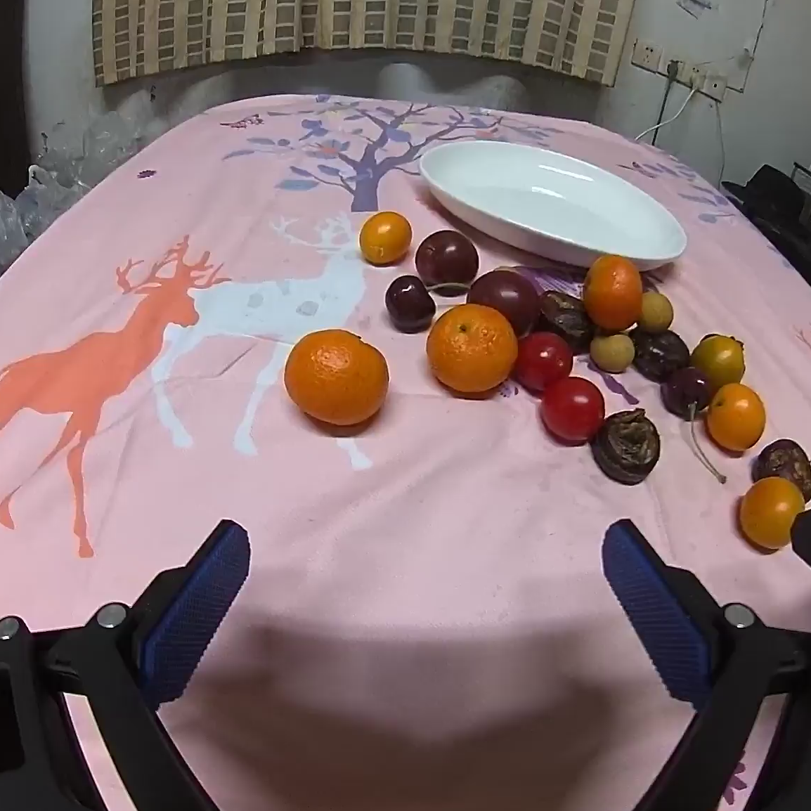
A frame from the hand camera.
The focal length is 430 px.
[request] If the round orange located at 334,375 is tapped gently on its left side as the camera sees it, so it shifts a bit, are the orange tomato located at 737,416 and the round orange located at 334,375 further apart or closer together afterwards?
[reply] closer together
[request] Would moving the gripper rightward in the image take it from the orange tomato located at 737,416 toward the round orange located at 334,375?
[reply] no
